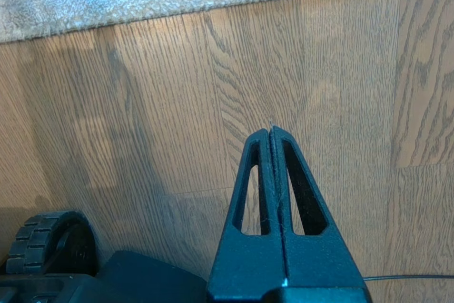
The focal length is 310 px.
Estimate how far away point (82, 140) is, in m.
0.479
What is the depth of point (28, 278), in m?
0.366
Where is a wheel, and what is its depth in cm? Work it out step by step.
Location: (54, 243)
Endpoints: (13, 242), (94, 243)
Apparent size = sqrt((94 - 13)**2 + (243 - 242)**2) = 81 px
True size ~ 12.6 cm
Depth = focal length * true size / apparent size = 310 * 12.6 / 81 = 48.2 cm
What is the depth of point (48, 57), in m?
0.428
